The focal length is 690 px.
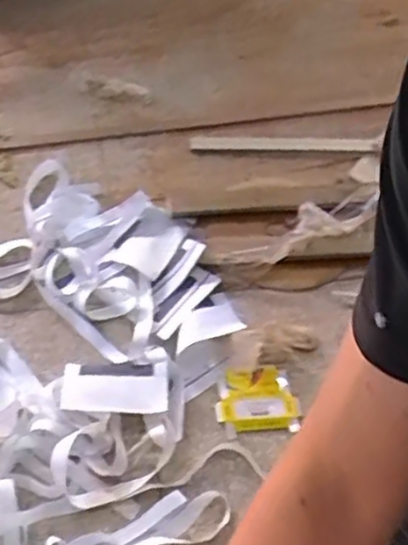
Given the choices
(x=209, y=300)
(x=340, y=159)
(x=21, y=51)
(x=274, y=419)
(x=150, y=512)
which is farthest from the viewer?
(x=21, y=51)

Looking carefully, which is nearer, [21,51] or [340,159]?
[340,159]

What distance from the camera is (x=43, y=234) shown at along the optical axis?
1854 millimetres

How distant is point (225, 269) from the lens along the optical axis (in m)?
1.87

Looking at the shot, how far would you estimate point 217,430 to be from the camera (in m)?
1.59

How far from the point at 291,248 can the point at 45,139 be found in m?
0.84

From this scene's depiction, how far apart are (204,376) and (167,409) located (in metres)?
0.13

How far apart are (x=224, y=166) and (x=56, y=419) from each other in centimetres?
91.6

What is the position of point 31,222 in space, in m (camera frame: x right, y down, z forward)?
(-0.473, -0.136, 1.880)

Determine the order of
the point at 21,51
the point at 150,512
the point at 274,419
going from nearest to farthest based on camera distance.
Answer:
the point at 150,512, the point at 274,419, the point at 21,51

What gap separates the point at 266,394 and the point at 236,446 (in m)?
0.15

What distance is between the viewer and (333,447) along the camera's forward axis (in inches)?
16.02

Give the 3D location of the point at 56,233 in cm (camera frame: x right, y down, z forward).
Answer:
(-40.2, -10.7, 187.6)

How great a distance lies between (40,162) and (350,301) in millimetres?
993

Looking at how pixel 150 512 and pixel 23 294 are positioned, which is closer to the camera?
pixel 150 512

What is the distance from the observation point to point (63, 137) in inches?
83.41

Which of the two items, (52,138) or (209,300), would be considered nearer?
(209,300)

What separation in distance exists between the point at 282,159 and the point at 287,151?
0.03 meters

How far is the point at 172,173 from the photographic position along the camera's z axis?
2.06 meters

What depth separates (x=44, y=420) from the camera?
1512mm

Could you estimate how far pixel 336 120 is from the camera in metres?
2.18

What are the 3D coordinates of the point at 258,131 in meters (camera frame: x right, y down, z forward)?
(0.165, -0.429, 2.136)

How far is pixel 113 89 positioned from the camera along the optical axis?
230.4 centimetres
